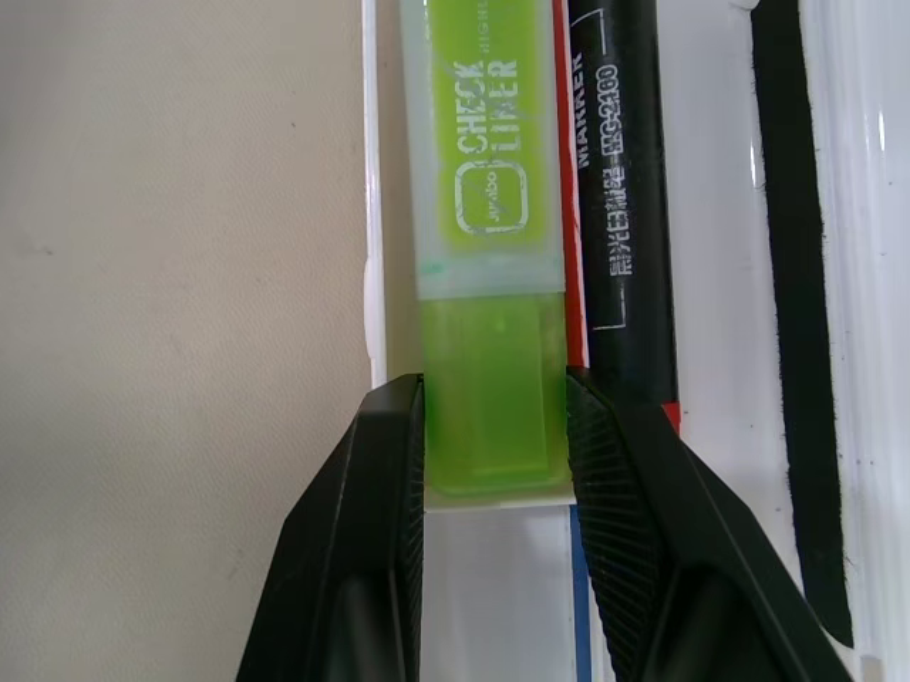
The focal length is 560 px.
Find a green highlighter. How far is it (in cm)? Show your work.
Position in the image: (478, 56)
Edges: (416, 249), (561, 243)
Size in the image = √((561 − 416)² + (249 − 243)²) = 145 px
Physical size ≈ 2.4 cm
Distance = focal length × physical size / size in the image = 560 × 2.4 / 145 = 9.3 cm
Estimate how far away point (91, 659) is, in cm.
10.6
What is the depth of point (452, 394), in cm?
9.3
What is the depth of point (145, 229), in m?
0.11
